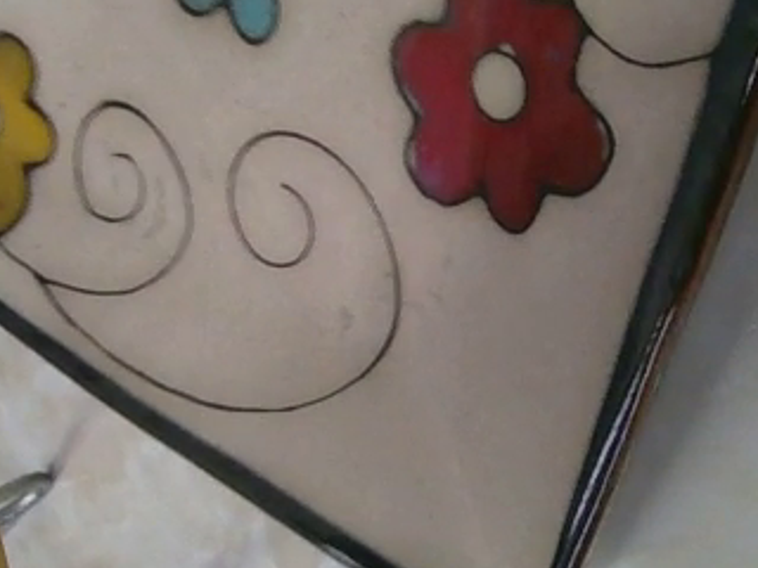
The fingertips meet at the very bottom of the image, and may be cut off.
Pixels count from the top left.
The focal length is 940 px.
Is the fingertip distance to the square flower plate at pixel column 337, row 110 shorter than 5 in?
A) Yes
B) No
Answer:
A
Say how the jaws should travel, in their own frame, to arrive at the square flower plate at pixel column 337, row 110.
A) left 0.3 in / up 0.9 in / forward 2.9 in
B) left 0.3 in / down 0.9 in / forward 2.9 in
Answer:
A
